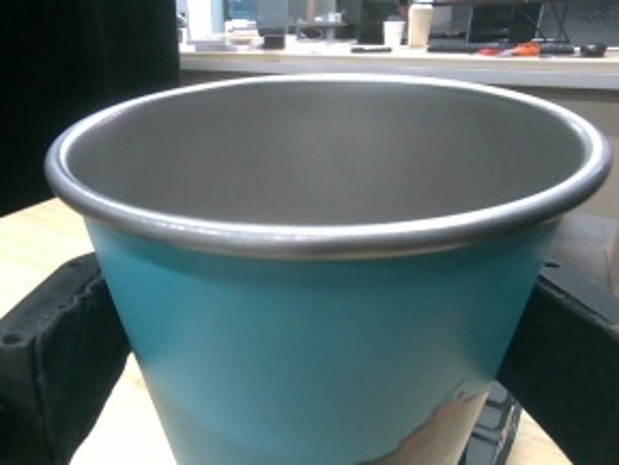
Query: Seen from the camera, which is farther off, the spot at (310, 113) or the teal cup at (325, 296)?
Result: Of the two, the spot at (310, 113) and the teal cup at (325, 296), the farther is the spot at (310, 113).
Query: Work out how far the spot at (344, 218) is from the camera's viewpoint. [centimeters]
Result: The distance between the lens and the spot at (344, 218) is 14.0 centimetres.
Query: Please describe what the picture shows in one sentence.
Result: The picture shows a teal cup with a silver metallic rim and a grey interior positioned between two dark gripper fingers, with a light wooden surface beneath and a cluttered workbench in the background.
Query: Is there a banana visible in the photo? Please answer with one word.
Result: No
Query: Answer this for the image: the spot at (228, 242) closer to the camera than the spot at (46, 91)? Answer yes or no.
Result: yes
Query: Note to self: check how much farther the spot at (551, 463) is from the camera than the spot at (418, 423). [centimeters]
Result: The depth offset of the spot at (551, 463) relative to the spot at (418, 423) is 21.0 centimetres.
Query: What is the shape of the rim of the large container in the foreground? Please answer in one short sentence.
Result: The rim is round, appearing as an oval from this angle.
